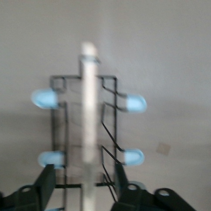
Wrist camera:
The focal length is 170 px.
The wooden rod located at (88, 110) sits 12.6 centimeters from the gripper's fingertips.
